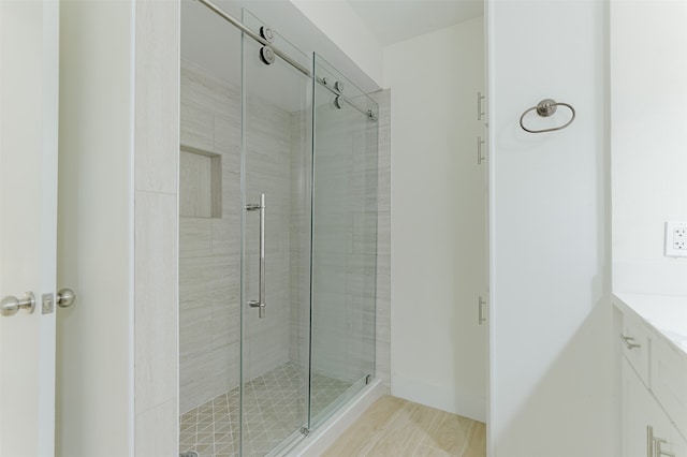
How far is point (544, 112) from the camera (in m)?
1.505
